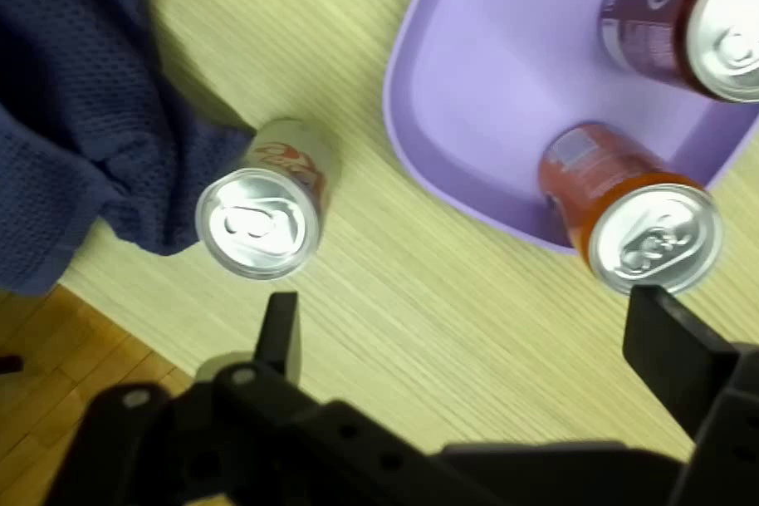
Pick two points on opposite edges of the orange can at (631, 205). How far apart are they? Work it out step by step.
Actual span: about 5.3 cm
Edges: (589, 266), (662, 162)
Span in the image = sqrt((662 - 589)^2 + (266 - 162)^2) = 127 px
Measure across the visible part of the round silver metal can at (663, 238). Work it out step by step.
Actual span: about 5.2 cm
Edges: (590, 238), (723, 238)
Span in the image = 723 - 590 = 133 px
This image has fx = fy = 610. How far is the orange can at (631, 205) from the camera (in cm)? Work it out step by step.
Distance from the camera = focal length * actual span / span in the image = 610 * 5.3 / 127 = 25.5 cm
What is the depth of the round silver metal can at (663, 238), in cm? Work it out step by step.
Distance from the camera = focal length * actual span / span in the image = 610 * 5.2 / 133 = 23.8 cm
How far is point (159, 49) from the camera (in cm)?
33.9
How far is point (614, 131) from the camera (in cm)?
31.3
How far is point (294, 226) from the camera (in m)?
0.263
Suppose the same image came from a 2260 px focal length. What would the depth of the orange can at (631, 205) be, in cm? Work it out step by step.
Distance from the camera = focal length * actual span / span in the image = 2260 * 5.3 / 127 = 94.3 cm
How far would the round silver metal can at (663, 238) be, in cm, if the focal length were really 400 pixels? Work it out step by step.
Distance from the camera = focal length * actual span / span in the image = 400 * 5.2 / 133 = 15.6 cm
